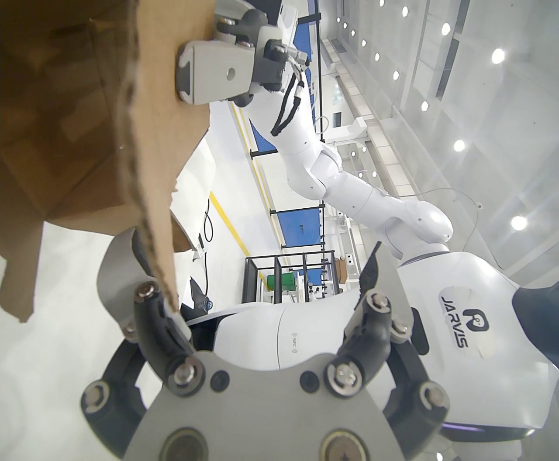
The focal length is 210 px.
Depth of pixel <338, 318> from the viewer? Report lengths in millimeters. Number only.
416

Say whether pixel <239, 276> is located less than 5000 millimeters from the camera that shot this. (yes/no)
yes

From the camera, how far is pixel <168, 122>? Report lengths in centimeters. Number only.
7.3

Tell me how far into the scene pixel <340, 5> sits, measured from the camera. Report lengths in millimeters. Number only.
4961

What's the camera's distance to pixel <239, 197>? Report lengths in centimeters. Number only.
261.9

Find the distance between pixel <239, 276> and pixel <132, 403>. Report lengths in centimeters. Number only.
231.4

